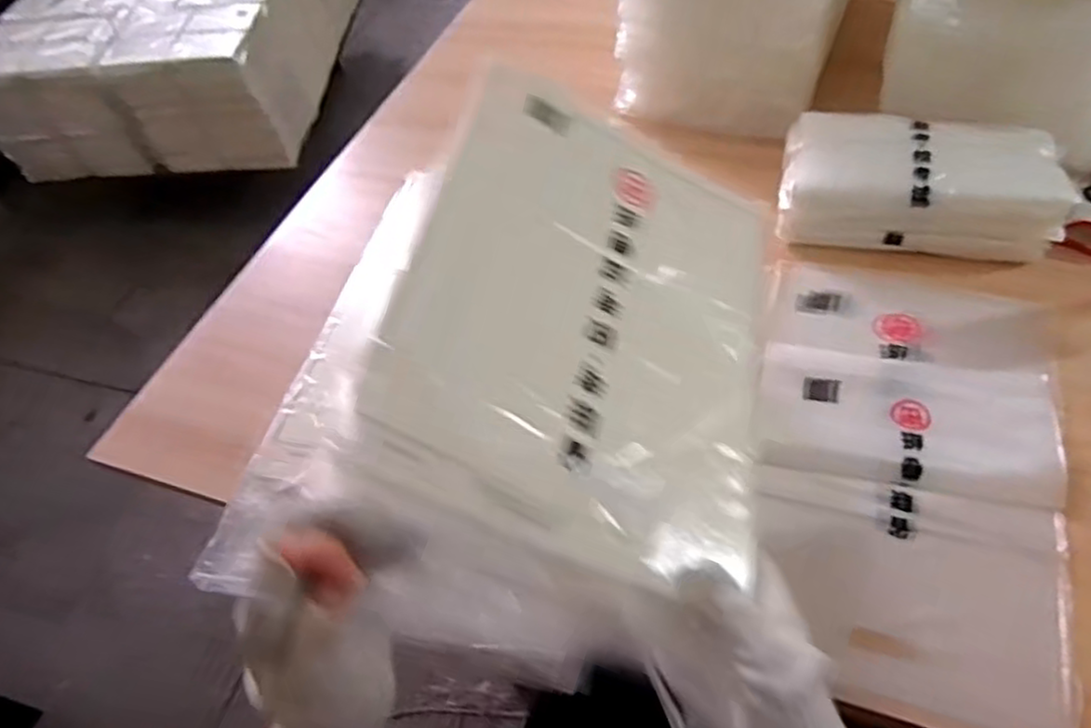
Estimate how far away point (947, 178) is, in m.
0.810
